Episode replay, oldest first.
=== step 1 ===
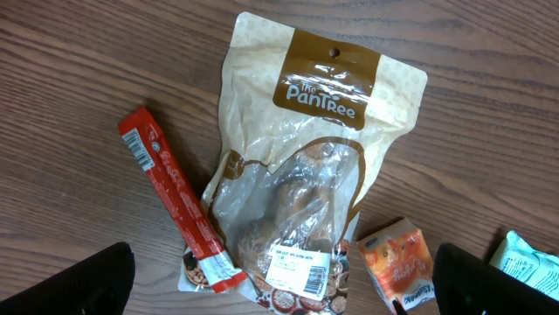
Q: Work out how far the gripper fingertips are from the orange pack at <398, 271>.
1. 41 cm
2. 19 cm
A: 2
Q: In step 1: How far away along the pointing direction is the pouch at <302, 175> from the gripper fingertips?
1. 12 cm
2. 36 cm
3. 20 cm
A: 1
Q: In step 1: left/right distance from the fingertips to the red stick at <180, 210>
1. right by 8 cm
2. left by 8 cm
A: 2
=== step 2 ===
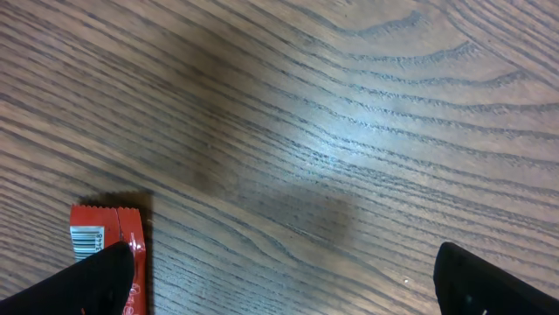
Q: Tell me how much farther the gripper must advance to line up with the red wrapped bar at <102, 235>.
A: 3 cm.
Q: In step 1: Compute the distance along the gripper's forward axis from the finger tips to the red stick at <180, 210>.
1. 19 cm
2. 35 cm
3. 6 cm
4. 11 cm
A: 4
